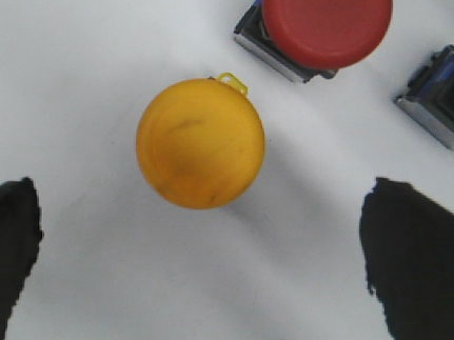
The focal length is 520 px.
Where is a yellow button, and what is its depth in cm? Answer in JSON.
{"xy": [200, 138], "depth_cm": 15.0}
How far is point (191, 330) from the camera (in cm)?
22.1
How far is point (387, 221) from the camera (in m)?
0.104
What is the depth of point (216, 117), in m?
0.150
